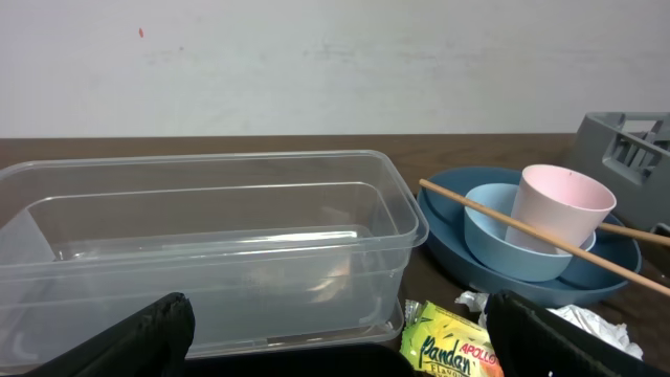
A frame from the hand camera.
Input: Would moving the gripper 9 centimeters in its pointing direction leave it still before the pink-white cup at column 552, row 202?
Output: Yes.
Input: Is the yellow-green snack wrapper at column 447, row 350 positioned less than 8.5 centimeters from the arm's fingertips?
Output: No.
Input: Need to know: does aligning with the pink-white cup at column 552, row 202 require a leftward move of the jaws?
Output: No.
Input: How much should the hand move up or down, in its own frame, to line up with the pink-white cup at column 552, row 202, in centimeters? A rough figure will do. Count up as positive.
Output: -6
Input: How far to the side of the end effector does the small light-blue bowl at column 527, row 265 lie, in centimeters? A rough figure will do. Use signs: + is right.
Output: 17
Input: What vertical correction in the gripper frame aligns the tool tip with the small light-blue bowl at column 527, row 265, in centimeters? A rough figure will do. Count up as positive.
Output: -12
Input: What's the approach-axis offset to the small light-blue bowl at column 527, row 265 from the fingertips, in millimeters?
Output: 170
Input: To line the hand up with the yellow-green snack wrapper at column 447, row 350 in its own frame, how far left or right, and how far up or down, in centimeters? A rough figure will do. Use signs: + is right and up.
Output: 8, -13
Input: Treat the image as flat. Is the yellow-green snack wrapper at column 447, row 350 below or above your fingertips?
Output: Below.
